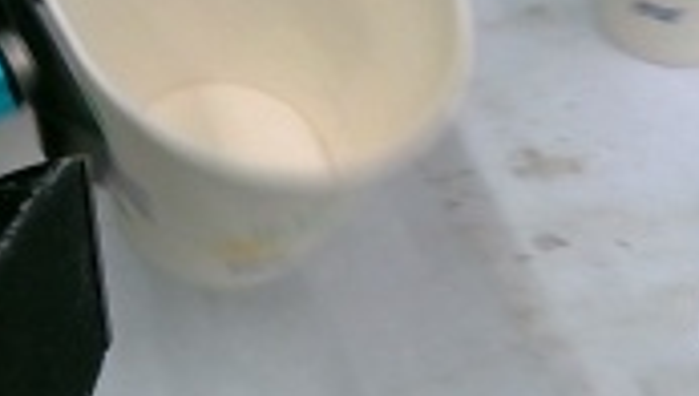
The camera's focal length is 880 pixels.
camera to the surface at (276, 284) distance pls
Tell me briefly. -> Estimated at 0.245 meters.
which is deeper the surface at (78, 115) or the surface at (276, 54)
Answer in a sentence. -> That would be the surface at (276, 54).
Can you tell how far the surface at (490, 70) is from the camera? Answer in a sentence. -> It's 0.301 meters away.
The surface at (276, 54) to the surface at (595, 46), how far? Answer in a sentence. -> They're about 0.159 meters apart.
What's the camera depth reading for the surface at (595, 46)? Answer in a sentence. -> The depth is 0.308 meters.
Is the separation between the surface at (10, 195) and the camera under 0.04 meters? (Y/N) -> N
